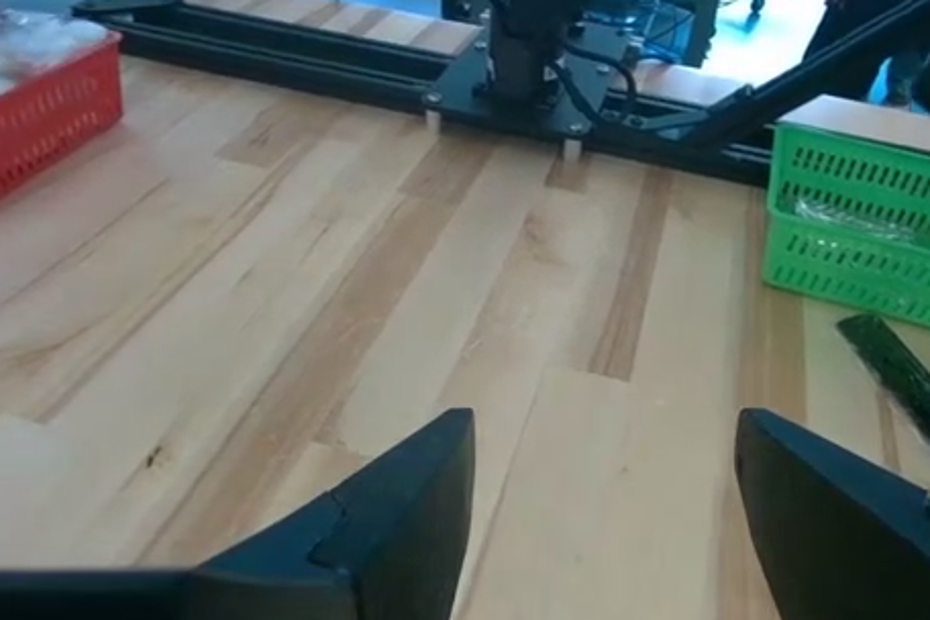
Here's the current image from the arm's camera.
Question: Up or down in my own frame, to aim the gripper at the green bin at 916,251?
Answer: down

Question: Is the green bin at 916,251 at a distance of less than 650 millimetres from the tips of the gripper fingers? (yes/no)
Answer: yes

